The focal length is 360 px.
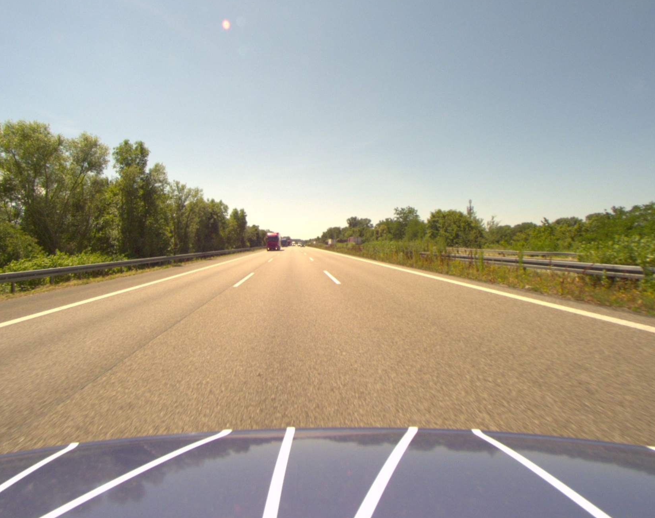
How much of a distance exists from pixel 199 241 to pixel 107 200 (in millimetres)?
15757

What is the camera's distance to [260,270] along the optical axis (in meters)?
21.0

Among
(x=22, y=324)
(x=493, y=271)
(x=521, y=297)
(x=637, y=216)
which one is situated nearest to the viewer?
(x=22, y=324)

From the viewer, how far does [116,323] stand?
24.6 ft

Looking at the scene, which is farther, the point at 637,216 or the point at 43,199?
the point at 637,216

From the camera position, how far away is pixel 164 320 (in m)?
7.88

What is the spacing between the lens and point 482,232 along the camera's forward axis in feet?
248

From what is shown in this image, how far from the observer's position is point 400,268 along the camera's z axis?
21.2 m

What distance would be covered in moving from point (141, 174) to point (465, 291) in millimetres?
26362

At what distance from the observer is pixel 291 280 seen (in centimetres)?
1577

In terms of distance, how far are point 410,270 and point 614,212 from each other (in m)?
31.2

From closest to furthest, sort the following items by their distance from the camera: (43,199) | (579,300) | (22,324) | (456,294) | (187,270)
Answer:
1. (22,324)
2. (579,300)
3. (456,294)
4. (187,270)
5. (43,199)

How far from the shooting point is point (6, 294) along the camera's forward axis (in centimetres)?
1307

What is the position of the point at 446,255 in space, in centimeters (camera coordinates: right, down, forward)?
(601, -21, 1954)

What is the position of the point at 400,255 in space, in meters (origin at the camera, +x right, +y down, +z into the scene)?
(4.88, -0.28, 25.82)

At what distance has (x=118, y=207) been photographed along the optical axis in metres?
28.3

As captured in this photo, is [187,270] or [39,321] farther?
[187,270]

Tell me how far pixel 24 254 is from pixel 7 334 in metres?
15.5

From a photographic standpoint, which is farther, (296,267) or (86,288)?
(296,267)

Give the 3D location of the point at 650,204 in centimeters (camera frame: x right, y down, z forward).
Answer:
(2971, -516, 3685)

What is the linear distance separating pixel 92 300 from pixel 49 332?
4307 millimetres

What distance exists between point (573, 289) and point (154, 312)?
11305 millimetres

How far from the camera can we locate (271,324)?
290 inches
